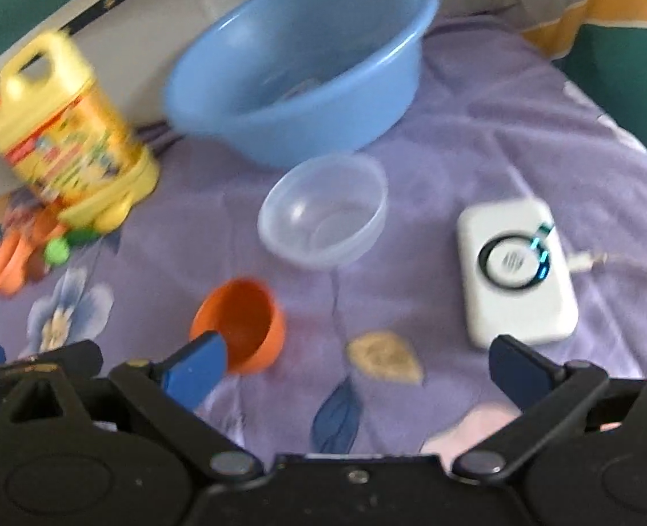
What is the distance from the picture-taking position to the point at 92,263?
43.5cm

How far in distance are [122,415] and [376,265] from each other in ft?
0.72

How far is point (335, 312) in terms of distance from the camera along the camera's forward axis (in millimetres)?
277

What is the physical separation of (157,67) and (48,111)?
173 mm

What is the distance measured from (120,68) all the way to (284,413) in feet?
1.58

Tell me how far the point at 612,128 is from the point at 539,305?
185 millimetres

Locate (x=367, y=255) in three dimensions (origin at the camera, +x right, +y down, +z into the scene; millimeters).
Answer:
(31, -5, 292)

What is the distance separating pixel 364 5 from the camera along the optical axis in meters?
0.40

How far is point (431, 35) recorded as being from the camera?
430mm

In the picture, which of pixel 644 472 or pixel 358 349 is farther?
pixel 358 349

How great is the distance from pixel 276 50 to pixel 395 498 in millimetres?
499

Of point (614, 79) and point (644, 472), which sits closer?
point (644, 472)

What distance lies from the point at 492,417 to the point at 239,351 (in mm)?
169

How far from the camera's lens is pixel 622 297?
203mm

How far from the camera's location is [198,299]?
334mm

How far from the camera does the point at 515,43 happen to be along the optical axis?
0.37 m

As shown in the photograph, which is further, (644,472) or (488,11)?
(488,11)

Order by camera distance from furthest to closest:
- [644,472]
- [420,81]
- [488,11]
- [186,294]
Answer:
[488,11] → [420,81] → [186,294] → [644,472]

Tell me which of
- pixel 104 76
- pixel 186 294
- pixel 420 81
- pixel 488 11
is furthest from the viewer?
pixel 104 76

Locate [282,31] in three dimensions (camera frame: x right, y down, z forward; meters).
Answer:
(-0.053, -0.270, 0.444)

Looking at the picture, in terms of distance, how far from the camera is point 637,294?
7.83 inches

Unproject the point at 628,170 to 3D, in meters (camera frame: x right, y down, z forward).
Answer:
(0.224, -0.066, 0.248)

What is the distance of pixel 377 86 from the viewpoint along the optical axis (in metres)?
0.30
